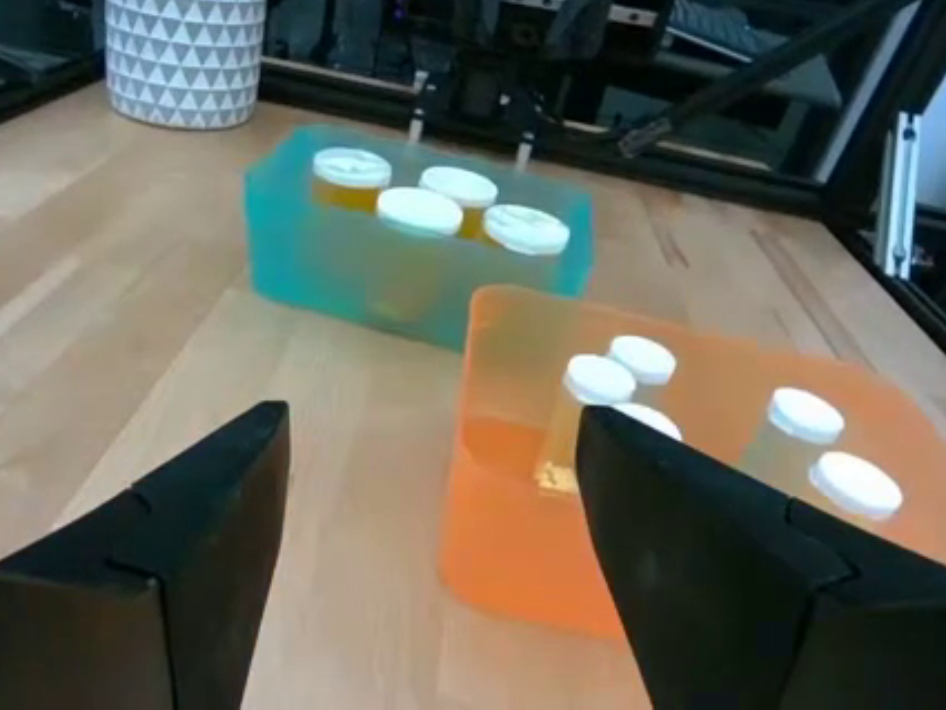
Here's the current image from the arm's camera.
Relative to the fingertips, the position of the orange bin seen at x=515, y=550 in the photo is lower.
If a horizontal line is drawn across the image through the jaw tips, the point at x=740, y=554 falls below it.
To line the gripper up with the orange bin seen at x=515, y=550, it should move 3.6 centimeters to the right and 9.5 centimeters down.
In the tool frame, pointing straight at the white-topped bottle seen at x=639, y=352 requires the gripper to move down.
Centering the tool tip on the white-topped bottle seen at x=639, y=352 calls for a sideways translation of 9.8 centimeters to the right.
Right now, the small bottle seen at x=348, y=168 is 31.2 centimeters from the gripper tips.
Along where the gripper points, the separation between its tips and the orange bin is 9.6 centimeters.
